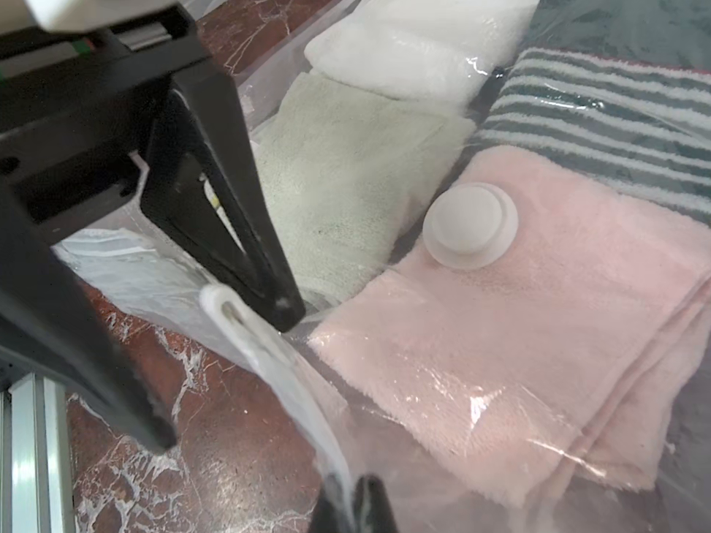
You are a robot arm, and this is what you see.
Would the NumPy slice img[:, img.shape[1] // 2:] include the white round valve seen at (470, 226)? Return JSON.
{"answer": "yes"}
Suppose a robot drags the white round valve seen at (470, 226) a little to the left. Relative to the image, is that away from the centre or toward the centre? Return JSON.
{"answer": "toward the centre"}
Which direction, left or right, would you tug the pink folded towel seen at (537, 334) to get it nearer the middle of the image? Return JSON.
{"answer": "left"}
